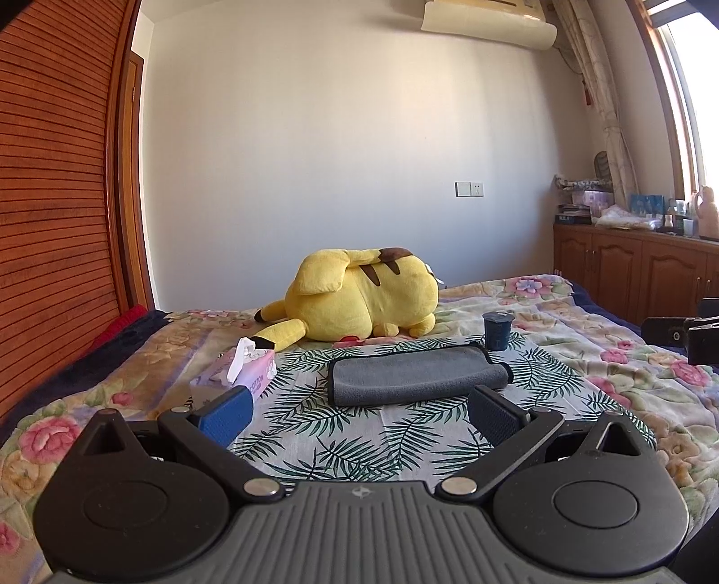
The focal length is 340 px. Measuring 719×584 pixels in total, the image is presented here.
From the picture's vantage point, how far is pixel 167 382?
575 millimetres

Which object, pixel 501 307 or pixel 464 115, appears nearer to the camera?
pixel 501 307

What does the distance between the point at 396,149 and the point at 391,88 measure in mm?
381

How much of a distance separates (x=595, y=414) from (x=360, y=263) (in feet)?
2.063

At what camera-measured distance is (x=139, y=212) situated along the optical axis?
1585 millimetres

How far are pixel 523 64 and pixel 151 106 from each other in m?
2.378

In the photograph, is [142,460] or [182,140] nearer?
[142,460]

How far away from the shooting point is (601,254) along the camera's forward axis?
141.5 centimetres

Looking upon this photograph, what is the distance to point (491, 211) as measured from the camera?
1797 millimetres

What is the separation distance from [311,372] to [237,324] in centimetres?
45.5

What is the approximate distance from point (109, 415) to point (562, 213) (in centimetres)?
222.0

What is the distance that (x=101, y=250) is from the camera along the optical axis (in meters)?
0.715

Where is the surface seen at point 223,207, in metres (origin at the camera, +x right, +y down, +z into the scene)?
(-0.789, -0.585, 1.704)

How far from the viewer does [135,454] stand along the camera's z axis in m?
0.062

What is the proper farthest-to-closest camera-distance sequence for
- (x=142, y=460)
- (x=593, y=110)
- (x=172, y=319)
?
(x=593, y=110), (x=172, y=319), (x=142, y=460)

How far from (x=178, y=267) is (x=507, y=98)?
7.387ft

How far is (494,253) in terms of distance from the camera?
1862 millimetres

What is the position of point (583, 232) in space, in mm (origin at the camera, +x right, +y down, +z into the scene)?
(1223, -439, 1535)

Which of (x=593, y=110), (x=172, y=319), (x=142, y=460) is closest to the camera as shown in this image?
(x=142, y=460)

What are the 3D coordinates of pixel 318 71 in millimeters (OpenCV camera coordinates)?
(-255, -1361, 1528)

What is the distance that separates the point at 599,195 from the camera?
1481 mm

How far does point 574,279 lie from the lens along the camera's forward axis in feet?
5.561

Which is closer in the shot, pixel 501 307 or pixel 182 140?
pixel 501 307
